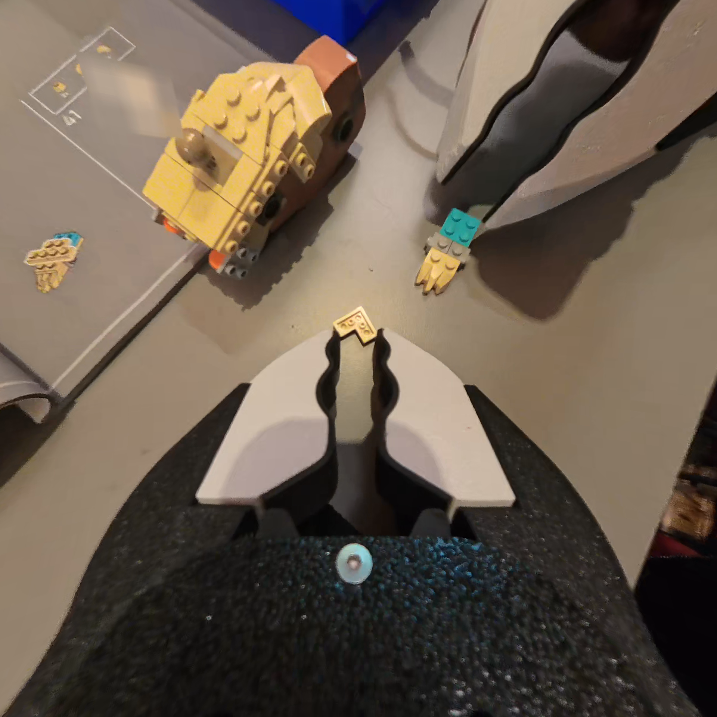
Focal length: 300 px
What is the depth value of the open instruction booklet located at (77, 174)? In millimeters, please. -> 146 millimeters
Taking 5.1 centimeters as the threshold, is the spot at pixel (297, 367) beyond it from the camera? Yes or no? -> Yes
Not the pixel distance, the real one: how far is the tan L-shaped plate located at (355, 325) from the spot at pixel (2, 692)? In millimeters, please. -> 204 millimeters
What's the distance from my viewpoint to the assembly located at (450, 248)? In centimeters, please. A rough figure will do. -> 15 centimeters
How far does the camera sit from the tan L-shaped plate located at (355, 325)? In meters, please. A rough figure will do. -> 0.14 meters
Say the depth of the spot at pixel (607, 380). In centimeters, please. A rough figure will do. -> 15 centimeters
